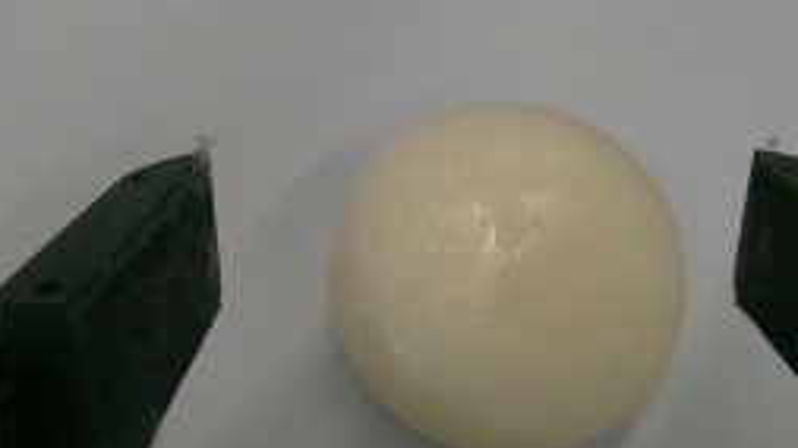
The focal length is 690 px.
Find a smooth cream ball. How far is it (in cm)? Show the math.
Pixel: (506, 266)
Edge pixels: (332, 280), (682, 280)
Size in pixels = 682 − 332 = 350 px
Physical size ≈ 6.4 cm
Depth = focal length × physical size ÷ size in pixels = 690 × 6.4 ÷ 350 = 12.6 cm
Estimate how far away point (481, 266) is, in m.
0.12
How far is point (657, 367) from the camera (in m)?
0.12
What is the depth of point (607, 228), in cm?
12.5
